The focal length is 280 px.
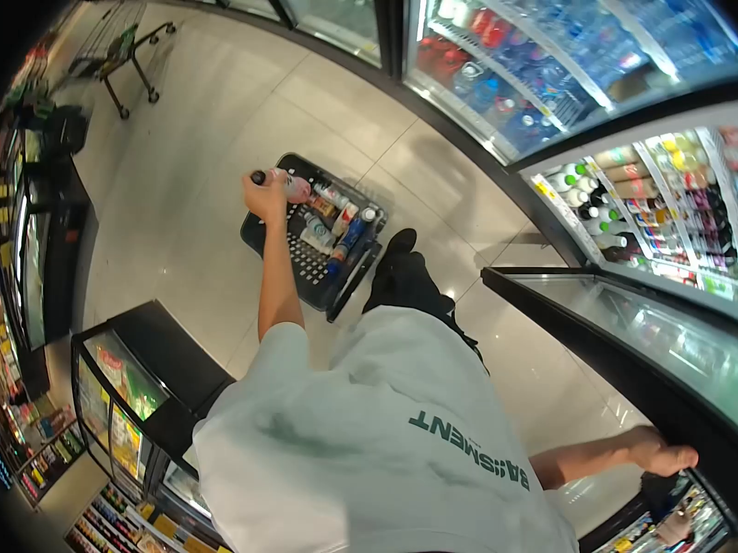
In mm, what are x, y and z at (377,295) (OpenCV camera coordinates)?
(49, 106, 1549)

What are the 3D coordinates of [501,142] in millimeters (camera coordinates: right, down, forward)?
(551, -586, 1015)

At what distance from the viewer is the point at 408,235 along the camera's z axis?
1.535 m

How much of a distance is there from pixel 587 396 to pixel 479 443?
2043 millimetres

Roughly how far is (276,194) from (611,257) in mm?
1445

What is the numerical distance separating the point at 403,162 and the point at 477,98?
57.7 cm

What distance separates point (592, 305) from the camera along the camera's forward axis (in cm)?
112.8

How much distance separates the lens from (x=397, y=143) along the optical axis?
57.18 inches

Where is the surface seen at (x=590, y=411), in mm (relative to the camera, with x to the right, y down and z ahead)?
(1720, 1024, 1509)

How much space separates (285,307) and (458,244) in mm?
1264

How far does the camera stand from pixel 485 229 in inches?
57.73

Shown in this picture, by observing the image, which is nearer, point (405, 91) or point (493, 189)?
point (405, 91)

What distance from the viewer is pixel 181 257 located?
185.9 cm

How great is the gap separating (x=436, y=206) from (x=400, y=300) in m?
0.553

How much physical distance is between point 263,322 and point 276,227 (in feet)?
0.557

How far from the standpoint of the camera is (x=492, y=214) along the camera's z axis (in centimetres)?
142.7

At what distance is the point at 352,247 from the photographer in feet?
4.644

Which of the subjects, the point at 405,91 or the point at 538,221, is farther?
the point at 538,221

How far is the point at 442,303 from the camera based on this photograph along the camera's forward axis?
1.496 metres

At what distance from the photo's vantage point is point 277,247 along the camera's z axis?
482mm
